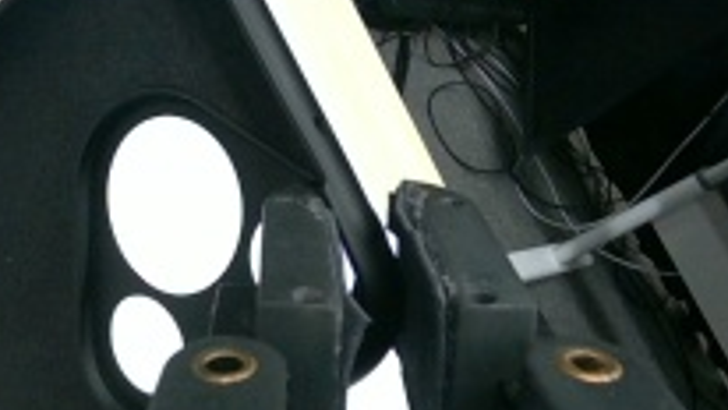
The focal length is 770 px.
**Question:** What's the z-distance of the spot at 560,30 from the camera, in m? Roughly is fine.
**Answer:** The camera is 1.91 m from the spot at 560,30.

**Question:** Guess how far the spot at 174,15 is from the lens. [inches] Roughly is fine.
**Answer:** 4 in from the camera.

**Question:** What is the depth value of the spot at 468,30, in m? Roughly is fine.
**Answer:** The camera is 2.03 m from the spot at 468,30.

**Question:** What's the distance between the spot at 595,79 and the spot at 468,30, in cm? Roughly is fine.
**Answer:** Best guess: 43 cm.

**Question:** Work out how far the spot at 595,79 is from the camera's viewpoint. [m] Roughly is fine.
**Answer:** It's 1.72 m away.

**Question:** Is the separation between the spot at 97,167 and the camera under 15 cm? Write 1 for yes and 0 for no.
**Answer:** 1

